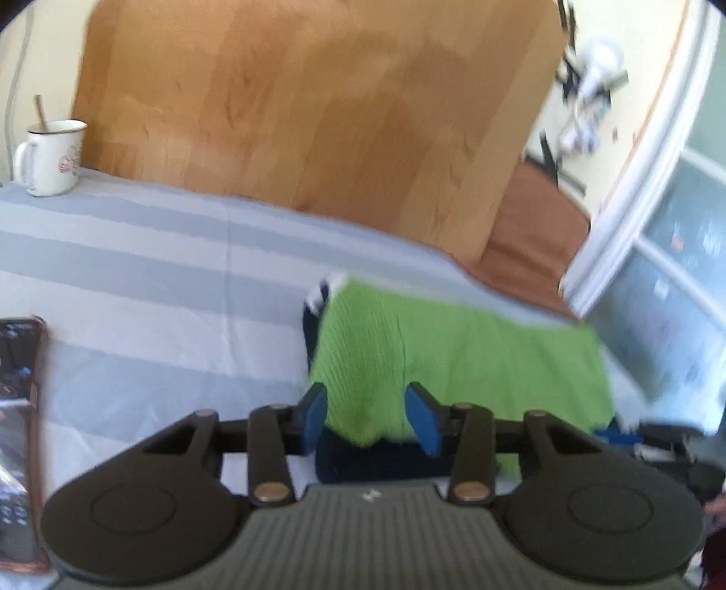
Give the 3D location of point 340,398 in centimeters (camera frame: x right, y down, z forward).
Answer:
(-1.8, 4.6, 18.1)

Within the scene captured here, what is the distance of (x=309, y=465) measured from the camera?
168mm

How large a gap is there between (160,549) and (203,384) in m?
0.155

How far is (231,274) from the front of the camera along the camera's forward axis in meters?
0.274

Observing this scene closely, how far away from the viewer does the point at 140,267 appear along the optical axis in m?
0.227

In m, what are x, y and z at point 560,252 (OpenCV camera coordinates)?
(0.431, -0.143, 0.686)

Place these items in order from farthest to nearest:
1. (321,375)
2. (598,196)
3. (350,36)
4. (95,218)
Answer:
(598,196), (350,36), (95,218), (321,375)

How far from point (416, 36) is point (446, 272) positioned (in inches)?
14.33

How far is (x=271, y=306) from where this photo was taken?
0.265 meters

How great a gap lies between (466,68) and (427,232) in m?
0.287

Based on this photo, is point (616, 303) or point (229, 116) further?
point (616, 303)

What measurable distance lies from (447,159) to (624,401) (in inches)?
19.00

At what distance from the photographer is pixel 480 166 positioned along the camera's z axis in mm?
509

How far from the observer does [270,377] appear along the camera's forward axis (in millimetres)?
207

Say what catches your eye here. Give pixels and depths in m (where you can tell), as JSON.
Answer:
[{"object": "green knit garment", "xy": [454, 354]}, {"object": "striped bed sheet", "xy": [136, 254], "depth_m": 0.237}, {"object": "wooden headboard", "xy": [318, 114], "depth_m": 0.399}, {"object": "dark garment", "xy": [381, 463]}]

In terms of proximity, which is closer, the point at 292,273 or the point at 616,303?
the point at 292,273

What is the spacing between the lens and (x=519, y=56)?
1.303 feet

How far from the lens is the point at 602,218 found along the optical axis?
66.5 cm
